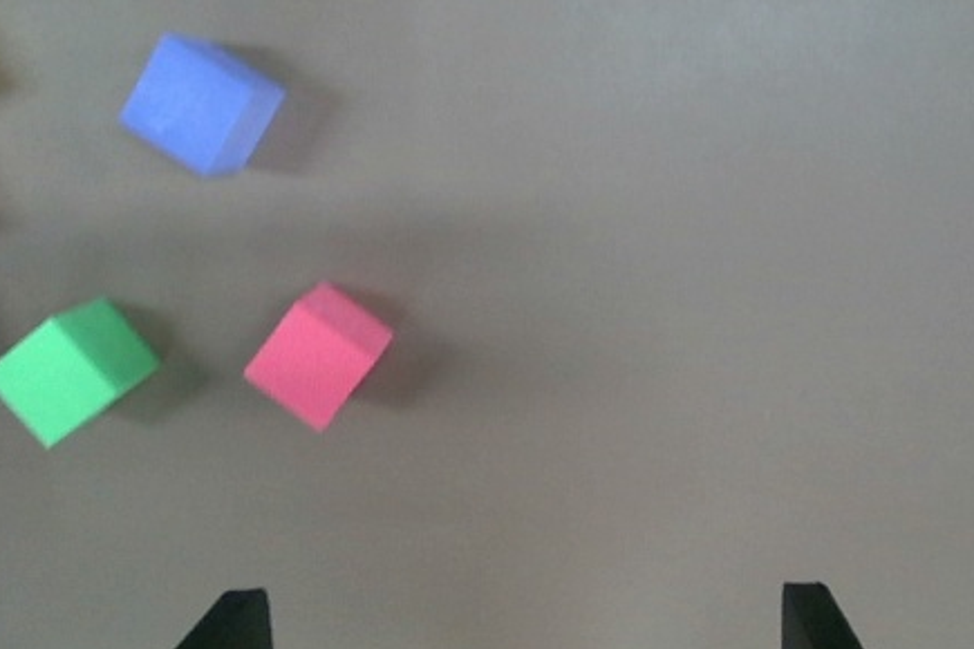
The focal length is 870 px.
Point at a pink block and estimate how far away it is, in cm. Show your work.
Position in the image: (323, 347)
Opposite edges: (281, 405), (356, 304)
Apparent size = √((356 - 281)² + (405 - 304)²) = 126 px
Actual size ≈ 7.9 cm
Distance from the camera = focal length × actual size / apparent size = 870 × 7.9 / 126 = 54.5 cm
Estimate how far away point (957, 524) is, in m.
0.626
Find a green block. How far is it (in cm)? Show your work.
Position in the image: (83, 359)
Opposite edges: (37, 327), (103, 408)
Apparent size = √((103 - 37)² + (408 - 327)²) = 104 px
Actual size ≈ 6.4 cm
Distance from the camera = focal length × actual size / apparent size = 870 × 6.4 / 104 = 53.5 cm
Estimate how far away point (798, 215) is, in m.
0.578
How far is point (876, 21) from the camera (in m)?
0.552
